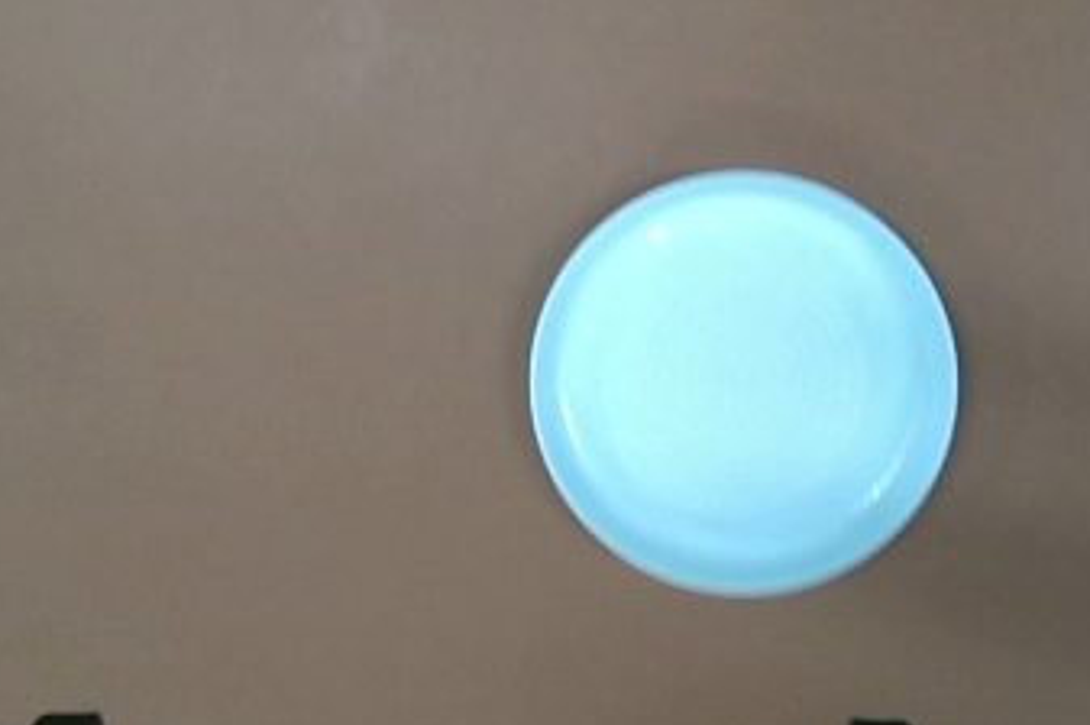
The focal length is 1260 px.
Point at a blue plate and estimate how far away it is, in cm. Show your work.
Location: (742, 364)
Opposite edges: (532, 383), (955, 383)
Span in the image = 955 - 532 = 423 px
Real span ≈ 18.4 cm
Distance from the camera = focal length * real span / span in the image = 1260 * 18.4 / 423 = 54.8 cm
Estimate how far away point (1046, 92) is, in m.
0.540
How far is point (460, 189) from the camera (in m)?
0.576
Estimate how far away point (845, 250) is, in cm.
54.4
